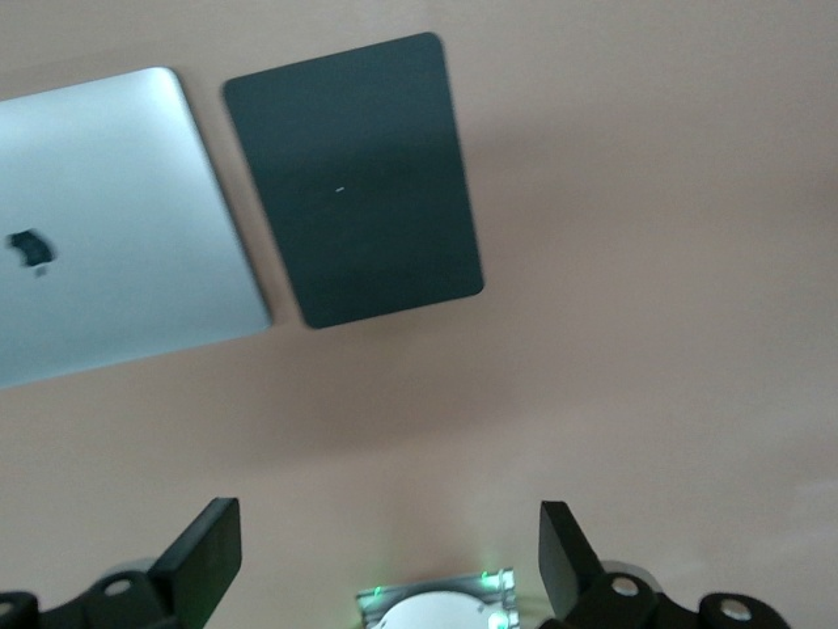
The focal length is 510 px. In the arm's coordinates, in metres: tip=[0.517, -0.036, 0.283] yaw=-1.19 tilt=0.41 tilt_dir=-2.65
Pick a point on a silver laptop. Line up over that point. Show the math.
Silver laptop: pixel (123, 261)
Going straight down, the gripper lands at: (390, 227)
Offset right in the picture ≈ -0.214 m
Offset up in the picture ≈ -0.013 m
Picture right, in the arm's axes = (cos(yaw), sin(yaw)) = (cos(-1.19), sin(-1.19)) = (0.372, -0.928)
Picture up, in the arm's axes = (-sin(yaw), cos(yaw)) = (0.928, 0.372)
Move = offset right · picture right + offset up · picture up = -0.214 · (0.372, -0.928) + (-0.013) · (0.928, 0.372) = (-0.092, 0.194) m
Goal = tip + move = (0.517, -0.036) + (-0.092, 0.194) = (0.425, 0.158) m
Length of the move = √((-0.092)² + 0.194²) = 0.215 m
Lined up to begin with (within 0.02 m)? 0.215 ≥ 0.02, so no
